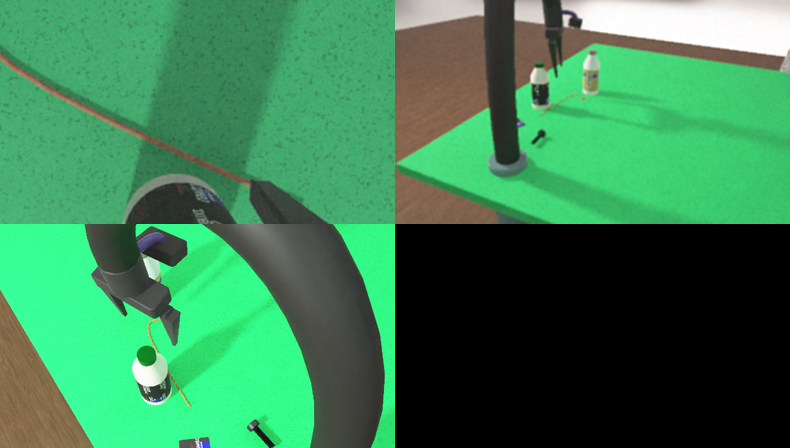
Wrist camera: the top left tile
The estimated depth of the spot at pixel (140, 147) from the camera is 26.2 cm.
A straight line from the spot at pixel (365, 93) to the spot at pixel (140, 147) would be 12.8 cm long.
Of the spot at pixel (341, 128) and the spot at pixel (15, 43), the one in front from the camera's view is the spot at pixel (15, 43).
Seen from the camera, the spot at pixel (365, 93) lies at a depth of 28.0 cm.
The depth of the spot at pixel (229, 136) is 27.0 cm.
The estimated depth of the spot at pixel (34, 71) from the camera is 24.5 cm.
